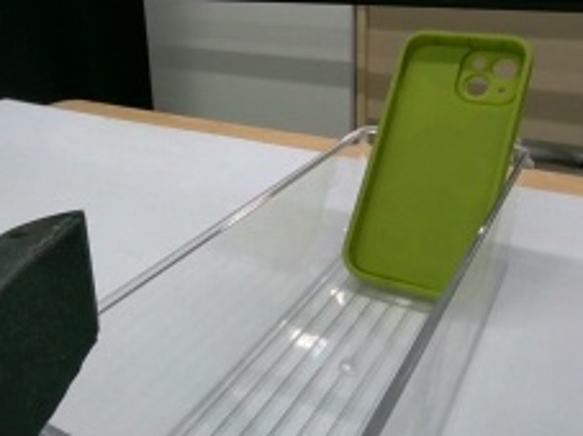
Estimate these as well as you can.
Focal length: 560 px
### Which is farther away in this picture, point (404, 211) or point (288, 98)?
I think point (288, 98).

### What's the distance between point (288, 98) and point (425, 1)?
roughly 674 mm

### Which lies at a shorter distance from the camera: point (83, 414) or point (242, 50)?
Point (83, 414) is in front.

